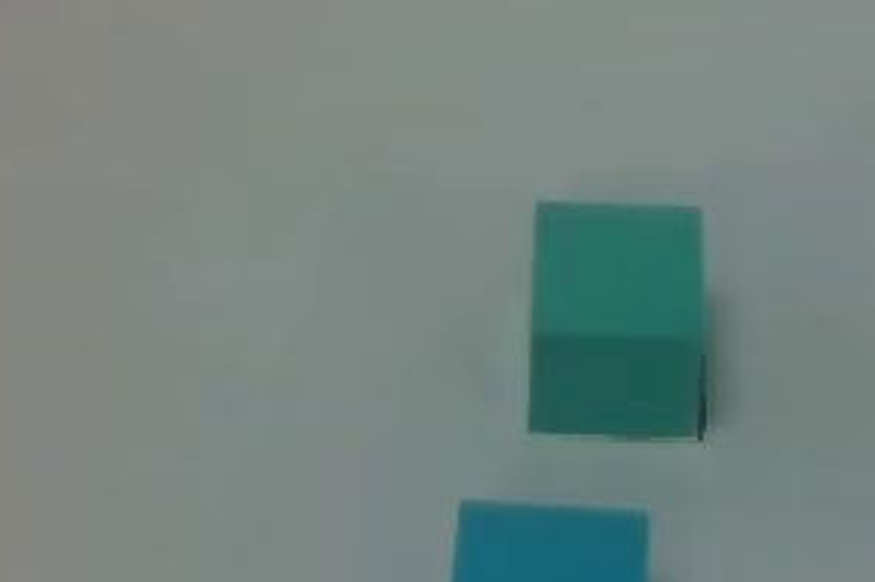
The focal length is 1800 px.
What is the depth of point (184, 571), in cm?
41.2
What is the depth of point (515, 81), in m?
0.52
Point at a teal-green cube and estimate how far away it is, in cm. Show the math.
Position in the image: (616, 370)
Opposite edges: (615, 434), (622, 204)
Apparent size = √((622 − 615)² + (434 − 204)²) = 230 px
Actual size ≈ 5.6 cm
Distance from the camera = focal length × actual size ÷ apparent size = 1800 × 5.6 ÷ 230 = 43.8 cm
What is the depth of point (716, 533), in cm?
42.6
